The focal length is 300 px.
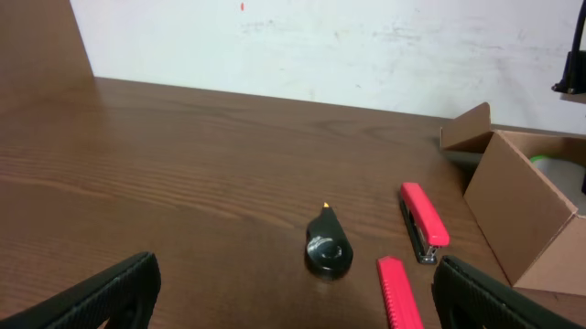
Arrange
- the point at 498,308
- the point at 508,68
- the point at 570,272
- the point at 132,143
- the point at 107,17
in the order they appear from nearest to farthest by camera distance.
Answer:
1. the point at 498,308
2. the point at 570,272
3. the point at 132,143
4. the point at 508,68
5. the point at 107,17

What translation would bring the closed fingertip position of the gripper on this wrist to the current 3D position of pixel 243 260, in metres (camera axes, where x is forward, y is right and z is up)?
(0.194, -0.049, -0.060)

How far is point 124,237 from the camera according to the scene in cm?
30.4

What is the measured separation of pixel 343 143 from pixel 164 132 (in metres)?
0.292

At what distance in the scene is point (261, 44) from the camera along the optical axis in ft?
1.866

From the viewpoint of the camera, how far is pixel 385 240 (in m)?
0.321

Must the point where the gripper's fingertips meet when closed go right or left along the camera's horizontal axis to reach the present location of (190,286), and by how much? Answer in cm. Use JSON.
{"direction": "left", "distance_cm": 9.1}

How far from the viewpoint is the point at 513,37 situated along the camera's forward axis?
0.493 meters

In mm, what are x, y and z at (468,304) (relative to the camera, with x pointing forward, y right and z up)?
(77, 46, -37)

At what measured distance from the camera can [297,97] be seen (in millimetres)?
620

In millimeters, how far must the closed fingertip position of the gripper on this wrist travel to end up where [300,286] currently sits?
191

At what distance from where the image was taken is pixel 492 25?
489mm

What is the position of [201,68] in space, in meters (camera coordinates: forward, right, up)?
(0.618, -0.194, 0.201)

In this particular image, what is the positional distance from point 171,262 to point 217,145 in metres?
0.215

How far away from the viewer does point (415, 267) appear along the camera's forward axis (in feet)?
0.964

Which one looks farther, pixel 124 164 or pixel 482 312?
pixel 124 164

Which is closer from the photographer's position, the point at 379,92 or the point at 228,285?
the point at 228,285

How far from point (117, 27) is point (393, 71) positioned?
55.5cm

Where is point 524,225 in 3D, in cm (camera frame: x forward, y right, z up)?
(27.1, 21.2, -5.6)

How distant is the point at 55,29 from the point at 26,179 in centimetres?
35.9

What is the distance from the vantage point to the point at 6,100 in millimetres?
502

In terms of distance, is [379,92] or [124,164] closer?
[124,164]

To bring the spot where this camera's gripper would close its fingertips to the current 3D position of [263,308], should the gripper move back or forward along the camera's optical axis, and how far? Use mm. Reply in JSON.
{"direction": "forward", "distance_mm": 155}

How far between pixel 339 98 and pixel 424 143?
7.60 inches

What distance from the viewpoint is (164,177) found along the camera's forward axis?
15.19 inches

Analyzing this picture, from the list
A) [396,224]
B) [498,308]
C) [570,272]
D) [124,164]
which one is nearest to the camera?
[498,308]

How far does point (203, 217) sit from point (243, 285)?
99mm
